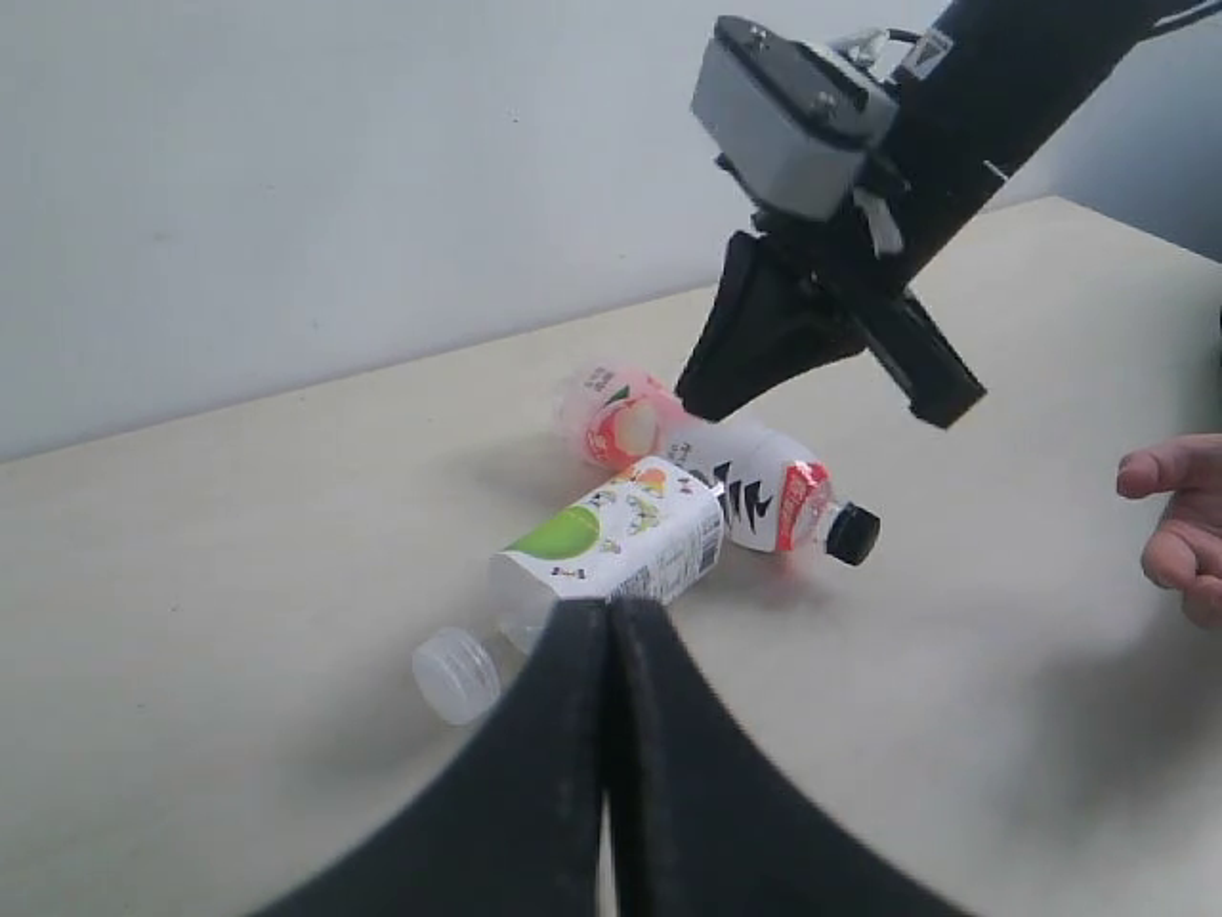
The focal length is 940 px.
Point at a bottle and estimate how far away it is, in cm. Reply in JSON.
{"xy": [617, 415], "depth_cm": 55.0}
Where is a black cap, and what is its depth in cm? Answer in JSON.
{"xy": [854, 530], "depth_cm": 49.9}
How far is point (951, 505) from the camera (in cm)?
57.8
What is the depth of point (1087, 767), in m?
0.430
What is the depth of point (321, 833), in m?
0.393
